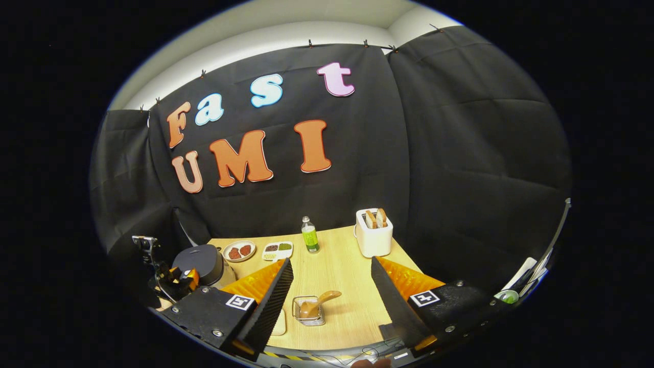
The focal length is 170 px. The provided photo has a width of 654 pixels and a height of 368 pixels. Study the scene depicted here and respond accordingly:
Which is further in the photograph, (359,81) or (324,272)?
(359,81)

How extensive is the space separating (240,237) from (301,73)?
122.4 cm

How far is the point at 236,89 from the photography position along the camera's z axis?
67.5 cm

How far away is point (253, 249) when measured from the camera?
2.479 ft

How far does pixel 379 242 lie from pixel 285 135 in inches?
28.14

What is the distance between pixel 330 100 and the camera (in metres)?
0.754

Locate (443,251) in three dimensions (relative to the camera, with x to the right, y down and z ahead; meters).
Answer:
(0.641, 0.405, 0.675)

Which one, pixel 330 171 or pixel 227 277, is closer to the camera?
pixel 227 277

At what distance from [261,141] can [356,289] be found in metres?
0.873

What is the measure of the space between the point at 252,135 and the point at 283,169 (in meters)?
0.280

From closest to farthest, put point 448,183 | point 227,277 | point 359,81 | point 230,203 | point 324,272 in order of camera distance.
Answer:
point 227,277 → point 324,272 → point 448,183 → point 359,81 → point 230,203

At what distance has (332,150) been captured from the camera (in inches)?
32.57

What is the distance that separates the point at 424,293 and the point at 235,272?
80.4cm

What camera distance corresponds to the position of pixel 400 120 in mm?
800

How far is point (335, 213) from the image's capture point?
92.7 centimetres

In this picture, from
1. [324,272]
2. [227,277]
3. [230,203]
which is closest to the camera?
[227,277]

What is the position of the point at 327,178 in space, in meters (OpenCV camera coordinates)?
(-0.003, -0.055, 0.869)

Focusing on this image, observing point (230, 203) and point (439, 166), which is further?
point (230, 203)

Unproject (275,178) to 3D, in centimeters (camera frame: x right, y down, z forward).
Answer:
(-28.9, -5.9, 85.0)

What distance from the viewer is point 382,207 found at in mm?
937

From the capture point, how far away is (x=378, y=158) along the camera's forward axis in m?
0.853

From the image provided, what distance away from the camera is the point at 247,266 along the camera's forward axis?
62.4cm

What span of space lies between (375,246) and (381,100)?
0.846 metres
